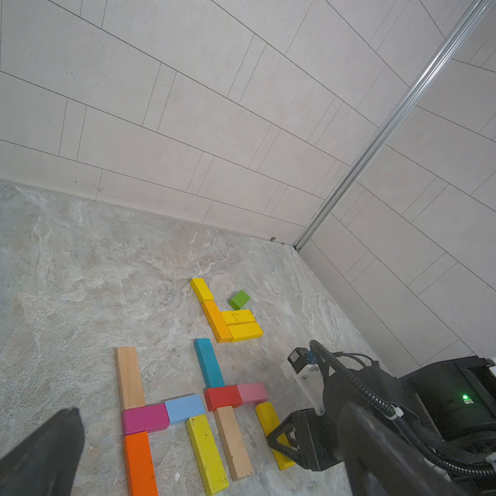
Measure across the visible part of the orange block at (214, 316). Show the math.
True size: about 9.0 cm
Edge pixels: (207, 300), (225, 342)
Size in the image = sqrt((225 - 207)^2 + (342 - 300)^2) = 46 px
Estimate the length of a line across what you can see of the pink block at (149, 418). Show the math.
True size: about 6.1 cm
Edge pixels: (122, 423), (168, 415)
Size in the image = sqrt((168 - 122)^2 + (423 - 415)^2) = 47 px
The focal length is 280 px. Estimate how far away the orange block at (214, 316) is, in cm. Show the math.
Distance = focal length * true size / size in the image = 280 * 9.0 / 46 = 54.8 cm
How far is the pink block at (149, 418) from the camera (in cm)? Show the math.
Distance = focal length * true size / size in the image = 280 * 6.1 / 47 = 36.3 cm
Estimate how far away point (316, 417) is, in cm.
37.7
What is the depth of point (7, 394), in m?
0.317
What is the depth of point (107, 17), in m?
0.489
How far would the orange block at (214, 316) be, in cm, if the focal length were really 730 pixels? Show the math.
Distance = focal length * true size / size in the image = 730 * 9.0 / 46 = 142.8 cm
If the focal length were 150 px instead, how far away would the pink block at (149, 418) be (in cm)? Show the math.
Distance = focal length * true size / size in the image = 150 * 6.1 / 47 = 19.5 cm
